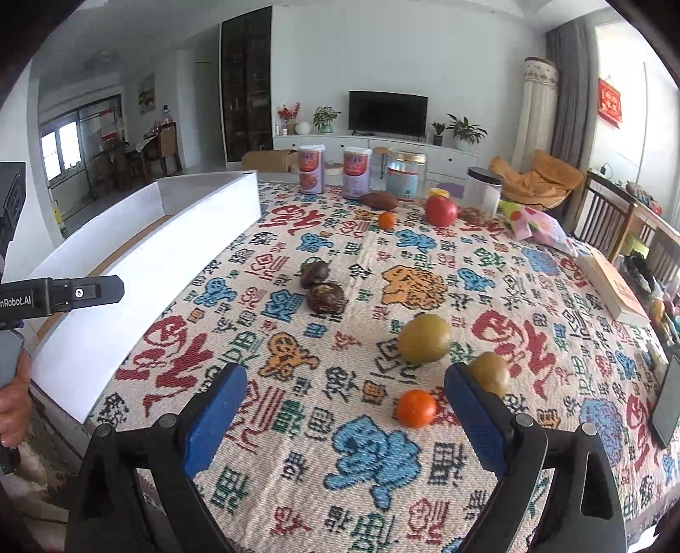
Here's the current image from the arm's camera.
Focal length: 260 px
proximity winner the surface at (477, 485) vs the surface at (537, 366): The surface at (477, 485).
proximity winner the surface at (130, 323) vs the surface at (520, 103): The surface at (130, 323).
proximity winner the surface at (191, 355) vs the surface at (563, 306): The surface at (191, 355).
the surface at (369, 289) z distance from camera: 13.0 inches.
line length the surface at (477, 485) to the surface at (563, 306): 12.7 inches.
